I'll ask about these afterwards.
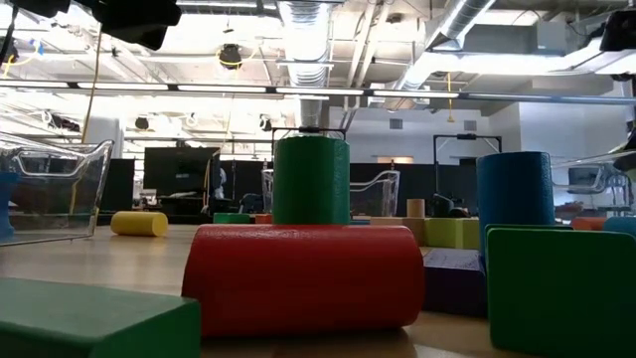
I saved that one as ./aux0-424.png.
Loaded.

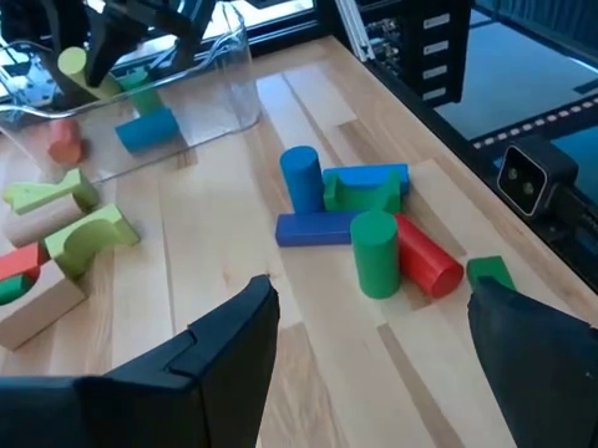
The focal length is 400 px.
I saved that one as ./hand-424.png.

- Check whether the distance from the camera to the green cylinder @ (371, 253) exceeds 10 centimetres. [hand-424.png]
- yes
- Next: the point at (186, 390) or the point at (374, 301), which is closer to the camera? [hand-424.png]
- the point at (186, 390)
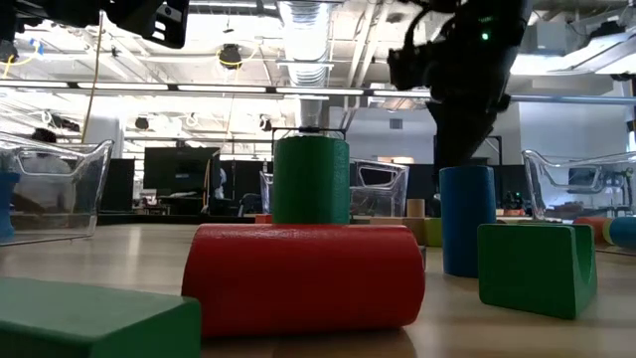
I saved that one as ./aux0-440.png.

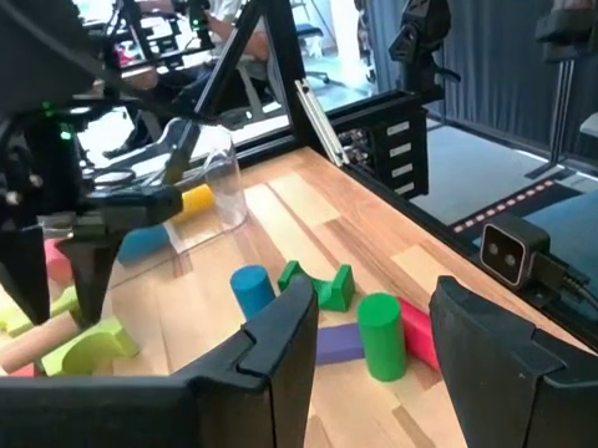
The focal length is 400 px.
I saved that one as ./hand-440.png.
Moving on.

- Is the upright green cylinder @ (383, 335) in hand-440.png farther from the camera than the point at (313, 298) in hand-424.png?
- no
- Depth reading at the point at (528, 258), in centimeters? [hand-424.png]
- 27.4 centimetres
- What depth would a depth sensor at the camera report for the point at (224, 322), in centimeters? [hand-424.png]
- 7.8 centimetres
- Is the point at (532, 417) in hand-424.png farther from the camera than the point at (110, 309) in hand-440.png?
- no
